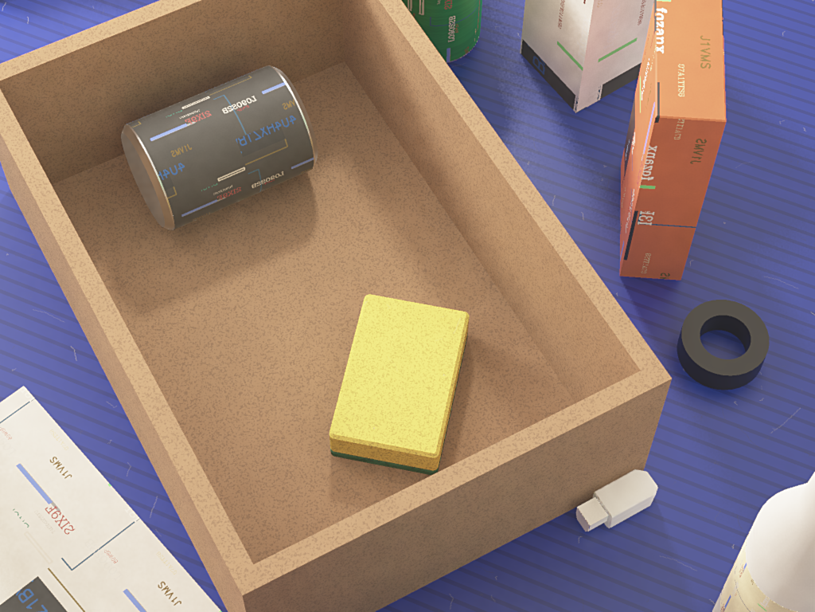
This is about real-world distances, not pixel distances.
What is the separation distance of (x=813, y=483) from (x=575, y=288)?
0.691ft

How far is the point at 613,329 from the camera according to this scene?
905mm

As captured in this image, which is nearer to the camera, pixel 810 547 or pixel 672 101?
pixel 810 547

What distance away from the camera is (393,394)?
984 mm

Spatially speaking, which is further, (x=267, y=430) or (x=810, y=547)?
(x=267, y=430)

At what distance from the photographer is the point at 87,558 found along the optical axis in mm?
961

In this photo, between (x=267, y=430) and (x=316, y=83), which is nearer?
(x=267, y=430)

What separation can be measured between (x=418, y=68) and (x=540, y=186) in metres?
0.14

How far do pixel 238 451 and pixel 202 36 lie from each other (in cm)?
27.1

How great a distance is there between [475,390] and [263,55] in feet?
0.90

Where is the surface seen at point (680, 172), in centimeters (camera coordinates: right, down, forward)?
(16.1, -7.9, 96.2)

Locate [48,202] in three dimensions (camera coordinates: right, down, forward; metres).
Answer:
(-0.209, -0.060, 0.946)

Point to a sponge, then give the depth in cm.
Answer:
[399,385], 98.8 cm

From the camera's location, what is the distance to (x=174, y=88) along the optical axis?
1081mm

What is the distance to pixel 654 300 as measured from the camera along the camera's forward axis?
1056mm

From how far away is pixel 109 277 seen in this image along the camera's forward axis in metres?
1.06

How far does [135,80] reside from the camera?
1055 mm

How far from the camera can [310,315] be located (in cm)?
104.4
